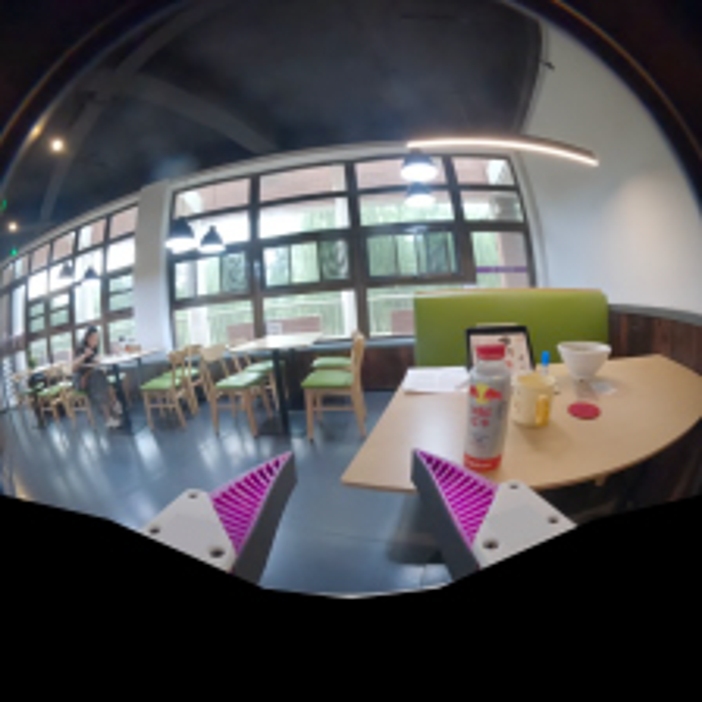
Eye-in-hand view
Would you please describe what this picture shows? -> An open gripper faces a dining area with wooden tables, green-seated chairs and large windows, with a bottle, a cup and a bowl on the nearest table.
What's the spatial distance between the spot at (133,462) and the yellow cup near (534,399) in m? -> 2.25m.
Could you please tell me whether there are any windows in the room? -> Yes, there are large windows along the wall.
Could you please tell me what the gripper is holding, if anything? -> The gripper isn't holding anything.
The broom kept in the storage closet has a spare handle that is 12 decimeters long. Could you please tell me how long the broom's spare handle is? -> The spare broom handle is 12 decimeters long.
